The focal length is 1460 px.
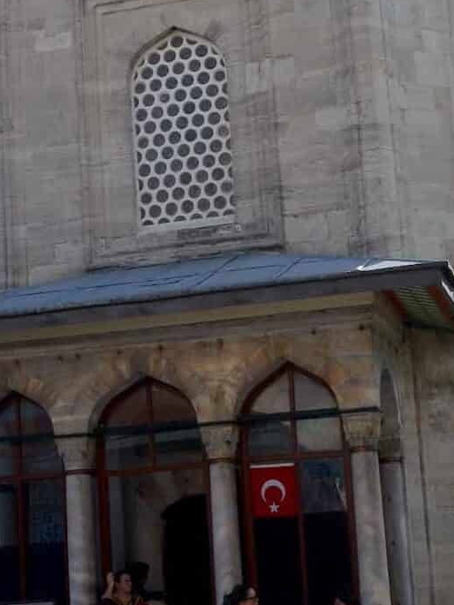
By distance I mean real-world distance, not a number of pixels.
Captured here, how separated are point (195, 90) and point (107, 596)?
5.62m

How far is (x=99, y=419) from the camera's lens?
13516 mm

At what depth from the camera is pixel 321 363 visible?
12736 mm

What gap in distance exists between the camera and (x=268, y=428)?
43.8 feet

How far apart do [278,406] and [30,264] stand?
3.64 m

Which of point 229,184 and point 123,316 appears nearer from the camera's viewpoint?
point 123,316

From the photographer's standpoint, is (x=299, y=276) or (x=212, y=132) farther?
(x=212, y=132)

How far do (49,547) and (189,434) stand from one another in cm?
214

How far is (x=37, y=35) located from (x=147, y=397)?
4.55 m

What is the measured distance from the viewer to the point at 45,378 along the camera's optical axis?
13.5 meters

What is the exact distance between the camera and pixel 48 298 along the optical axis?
1365 centimetres

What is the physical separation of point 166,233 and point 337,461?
3.40m

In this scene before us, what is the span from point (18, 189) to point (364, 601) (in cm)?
598

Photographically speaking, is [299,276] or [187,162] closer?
[299,276]

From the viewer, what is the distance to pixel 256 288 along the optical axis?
12.2m

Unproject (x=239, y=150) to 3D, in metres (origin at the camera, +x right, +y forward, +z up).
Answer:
(0.13, 15.11, 1.58)

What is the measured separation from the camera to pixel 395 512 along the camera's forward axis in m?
13.8

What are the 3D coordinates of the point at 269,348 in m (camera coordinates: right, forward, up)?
(0.38, 12.90, -0.40)

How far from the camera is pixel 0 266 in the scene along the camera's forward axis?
15402mm

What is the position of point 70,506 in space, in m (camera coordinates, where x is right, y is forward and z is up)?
(-1.41, 13.31, -1.84)

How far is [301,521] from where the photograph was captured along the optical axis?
43.3 feet
